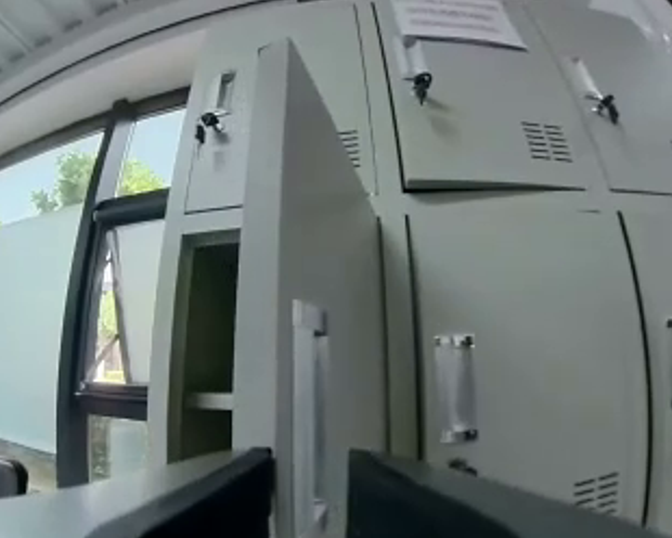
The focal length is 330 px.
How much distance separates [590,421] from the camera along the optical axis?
289mm

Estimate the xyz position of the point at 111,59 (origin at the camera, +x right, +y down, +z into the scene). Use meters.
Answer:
(-1.055, -1.036, 1.237)

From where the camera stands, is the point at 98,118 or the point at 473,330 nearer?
the point at 473,330

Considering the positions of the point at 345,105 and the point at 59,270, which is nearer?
the point at 345,105

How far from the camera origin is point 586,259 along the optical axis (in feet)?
1.13

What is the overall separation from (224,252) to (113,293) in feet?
3.75

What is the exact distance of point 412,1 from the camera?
1.588 ft

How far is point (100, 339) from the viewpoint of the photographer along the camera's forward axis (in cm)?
122.7

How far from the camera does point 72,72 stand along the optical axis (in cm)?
125.9

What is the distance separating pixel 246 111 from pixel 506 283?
0.43 m

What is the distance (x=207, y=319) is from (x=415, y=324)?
0.961 ft

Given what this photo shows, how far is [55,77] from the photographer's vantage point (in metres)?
1.27

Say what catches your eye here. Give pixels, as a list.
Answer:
- long handle (311, 385)
- locker door (324, 215)

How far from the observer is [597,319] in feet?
1.06

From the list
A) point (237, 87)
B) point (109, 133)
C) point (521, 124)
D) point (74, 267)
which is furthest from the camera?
point (109, 133)

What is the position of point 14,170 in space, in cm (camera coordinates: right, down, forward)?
(-212.1, -70.5, 157.1)

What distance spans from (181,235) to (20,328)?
1.66 metres

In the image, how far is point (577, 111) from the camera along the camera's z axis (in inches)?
16.17
